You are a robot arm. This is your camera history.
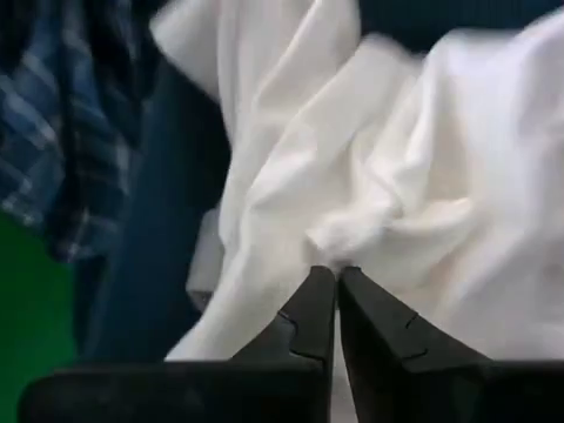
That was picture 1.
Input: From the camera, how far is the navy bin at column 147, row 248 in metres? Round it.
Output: 0.14
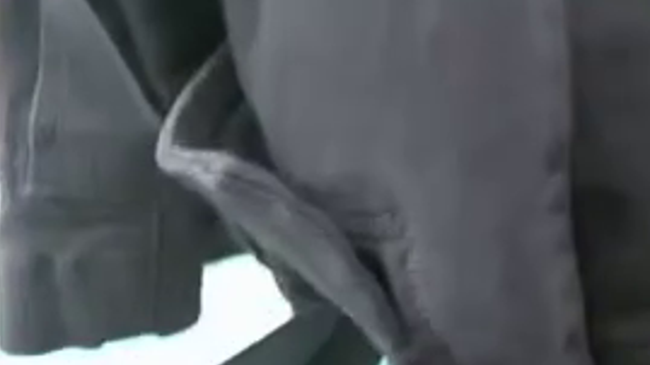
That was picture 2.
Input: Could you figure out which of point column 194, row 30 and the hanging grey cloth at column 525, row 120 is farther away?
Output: point column 194, row 30
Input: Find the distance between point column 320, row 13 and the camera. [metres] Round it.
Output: 0.11
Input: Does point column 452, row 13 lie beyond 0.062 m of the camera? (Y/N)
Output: Y
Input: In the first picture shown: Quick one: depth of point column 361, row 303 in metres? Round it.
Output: 0.08
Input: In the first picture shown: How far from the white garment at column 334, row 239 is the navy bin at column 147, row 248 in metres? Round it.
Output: 0.07
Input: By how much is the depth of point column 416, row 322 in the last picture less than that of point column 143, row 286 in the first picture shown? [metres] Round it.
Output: 0.03
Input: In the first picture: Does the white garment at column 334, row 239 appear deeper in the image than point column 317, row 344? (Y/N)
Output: Y
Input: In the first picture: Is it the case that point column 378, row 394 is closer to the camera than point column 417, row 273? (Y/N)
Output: Y
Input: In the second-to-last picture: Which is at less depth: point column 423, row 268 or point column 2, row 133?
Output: point column 423, row 268
